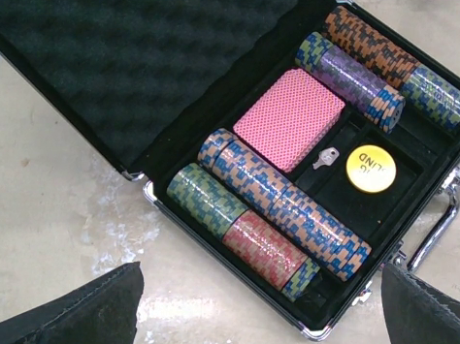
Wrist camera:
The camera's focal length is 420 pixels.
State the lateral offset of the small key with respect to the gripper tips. Right: 5.2 cm.
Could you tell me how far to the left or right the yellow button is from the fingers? Right: 9.5 cm.
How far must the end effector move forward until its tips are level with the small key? Around 23.5 cm.
